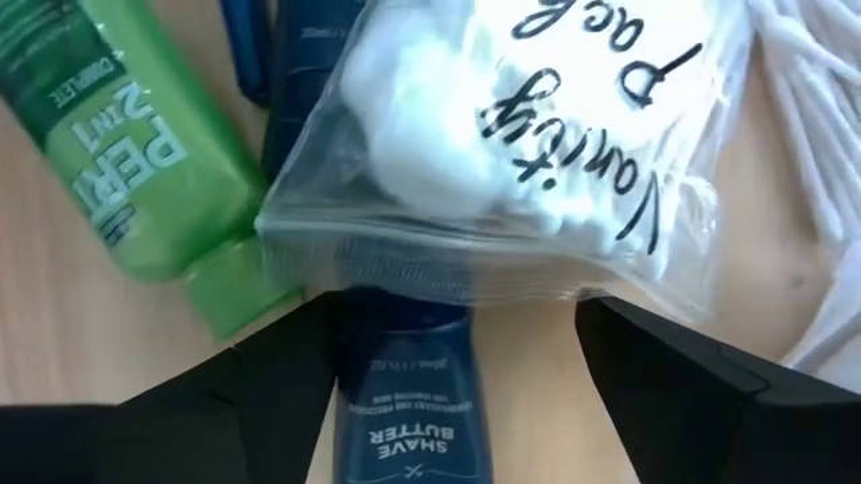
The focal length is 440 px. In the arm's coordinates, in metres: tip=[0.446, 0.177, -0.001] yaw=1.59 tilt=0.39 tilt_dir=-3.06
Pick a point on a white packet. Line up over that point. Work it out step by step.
White packet: at (538, 148)
Where the gripper would land: (471, 314)
Error right in the picture ≈ 0.010 m
Error up in the picture ≈ 0.033 m
Picture right, in the arm's axes = (cos(yaw), sin(yaw)) = (cos(1.59), sin(1.59)) = (-0.019, 1.000)
Picture up, in the arm's axes = (-sin(yaw), cos(yaw)) = (-1.000, -0.019)
Move = error right · picture right + error up · picture up = 0.010 · (-0.019, 1.000) + 0.033 · (-1.000, -0.019) = (-0.033, 0.009) m
Goal = tip + move = (0.446, 0.177) + (-0.033, 0.009) = (0.413, 0.186) m
Distance to move = √((-0.033)² + 0.009²) = 0.034 m
Lined up already (within 0.02 m)? 0.034 ≥ 0.02, so no
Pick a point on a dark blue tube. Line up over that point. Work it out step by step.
Dark blue tube: at (404, 397)
Where the gripper would land: (471, 314)
Error right in the picture ≈ -0.014 m
Error up in the picture ≈ -0.013 m
Picture right, in the arm's axes = (cos(yaw), sin(yaw)) = (cos(1.59), sin(1.59)) = (-0.019, 1.000)
Picture up, in the arm's axes = (-sin(yaw), cos(yaw)) = (-1.000, -0.019)
Move = error right · picture right + error up · picture up = -0.014 · (-0.019, 1.000) + (-0.013) · (-1.000, -0.019) = (0.013, -0.014) m
Goal = tip + move = (0.446, 0.177) + (0.013, -0.014) = (0.459, 0.163) m
Distance to move = √(0.013² + (-0.014)²) = 0.019 m
Lined up already (within 0.02 m)? 0.019 < 0.02, so yes
